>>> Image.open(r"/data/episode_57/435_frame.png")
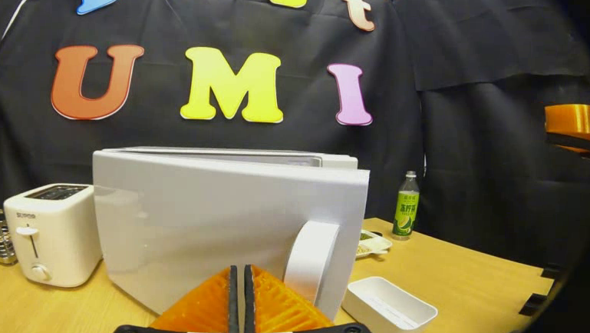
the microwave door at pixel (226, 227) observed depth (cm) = 16
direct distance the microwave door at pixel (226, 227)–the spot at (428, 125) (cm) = 111
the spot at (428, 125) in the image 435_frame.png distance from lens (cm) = 100
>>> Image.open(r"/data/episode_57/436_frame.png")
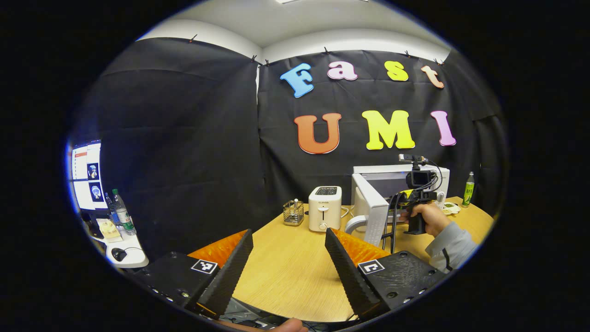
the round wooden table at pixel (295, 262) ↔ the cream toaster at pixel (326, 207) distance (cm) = 24
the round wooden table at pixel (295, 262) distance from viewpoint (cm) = 33
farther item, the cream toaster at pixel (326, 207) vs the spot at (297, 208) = spot at (297, 208)
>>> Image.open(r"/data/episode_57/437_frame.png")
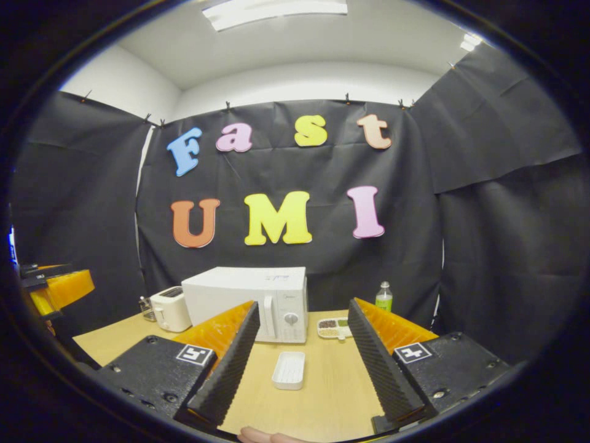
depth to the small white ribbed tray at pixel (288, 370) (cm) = 36
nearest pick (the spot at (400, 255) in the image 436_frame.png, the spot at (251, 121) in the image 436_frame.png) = spot at (400, 255) in the image 436_frame.png
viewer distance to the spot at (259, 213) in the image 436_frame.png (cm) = 93
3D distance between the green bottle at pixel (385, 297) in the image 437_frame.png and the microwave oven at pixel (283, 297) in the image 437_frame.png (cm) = 35
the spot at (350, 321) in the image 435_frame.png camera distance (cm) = 28
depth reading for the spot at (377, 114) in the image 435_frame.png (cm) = 96
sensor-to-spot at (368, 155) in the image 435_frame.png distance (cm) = 94
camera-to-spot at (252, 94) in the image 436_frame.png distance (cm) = 91
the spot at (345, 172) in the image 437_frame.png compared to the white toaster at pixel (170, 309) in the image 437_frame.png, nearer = white toaster at pixel (170, 309) in the image 437_frame.png
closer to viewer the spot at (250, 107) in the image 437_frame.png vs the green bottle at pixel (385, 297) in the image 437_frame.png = green bottle at pixel (385, 297) in the image 437_frame.png
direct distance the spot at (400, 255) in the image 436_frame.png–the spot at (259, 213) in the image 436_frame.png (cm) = 96
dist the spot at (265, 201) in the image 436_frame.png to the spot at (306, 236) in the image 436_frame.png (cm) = 55
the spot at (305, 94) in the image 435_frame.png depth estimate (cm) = 83
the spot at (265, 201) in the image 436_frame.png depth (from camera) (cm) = 98
